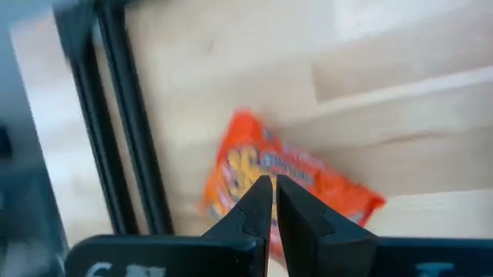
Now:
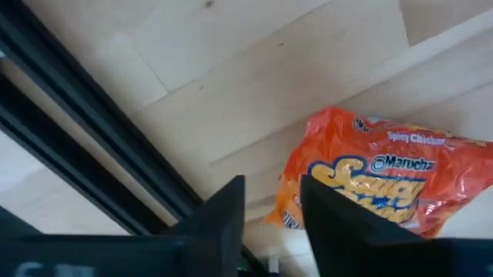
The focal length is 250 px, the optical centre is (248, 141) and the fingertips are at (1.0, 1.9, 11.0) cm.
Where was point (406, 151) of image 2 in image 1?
[290, 160]
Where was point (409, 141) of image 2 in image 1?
[296, 156]
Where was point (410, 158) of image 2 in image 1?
[293, 166]
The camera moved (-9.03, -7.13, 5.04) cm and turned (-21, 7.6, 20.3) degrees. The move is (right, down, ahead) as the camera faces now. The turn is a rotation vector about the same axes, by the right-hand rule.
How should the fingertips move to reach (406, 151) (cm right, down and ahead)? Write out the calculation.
Same point in image 1: (290, 160)
Lens distortion: small
Without the rotation = (290, 160) rotated by (21, -7.6, -20.3) degrees = (245, 58)
Shift in x = 245 - 406 = -161 px
Pixels from centre = 245 - 248 = -3 px
Depth = (focal length * move right - pixels from centre * move ahead) / shift = (250 * (-9.03) - (-3) * 5.04) / (-161) = (-2257.5 - (-15.12)) / (-161) = -2242.38 / (-161) = 13.9 cm
Right of the camera = (x - centre x) * depth / focal length = (406 - 248) * 13.9 / 250 = 8.8 cm
Down from the camera = (y - centre y) * depth / focal length = (151 - 141) * 13.9 / 250 = 0.6 cm
From the fingertips = (right, down, depth) - fingertips = (8.8, 0.6, 13.9) - (1.0, 1.9, 11.0) = (7.8, -1.3, 2.9) cm
Between the fingers? no
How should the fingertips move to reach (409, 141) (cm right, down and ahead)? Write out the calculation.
Same point in image 1: (296, 156)
Lens distortion: small
Without the rotation = (296, 156) rotated by (21, -7.6, -20.3) degrees = (250, 51)
Shift in x = 250 - 409 = -159 px
Pixels from centre = 250 - 248 = 2 px
Depth = (focal length * move right - pixels from centre * move ahead) / shift = (250 * (-9.03) - 2 * 5.04) / (-159) = (-2257.5 - 10.08) / (-159) = -2267.58 / (-159) = 14.3 cm
Right of the camera = (x - centre x) * depth / focal length = (409 - 248) * 14.3 / 250 = 9.2 cm
Down from the camera = (y - centre y) * depth / focal length = (141 - 141) * 14.3 / 250 = 0.0 cm
From the fingertips = (right, down, depth) - fingertips = (9.2, 0.0, 14.3) - (1.0, 1.9, 11.0) = (8.2, -1.9, 3.3) cm
Between the fingers? no
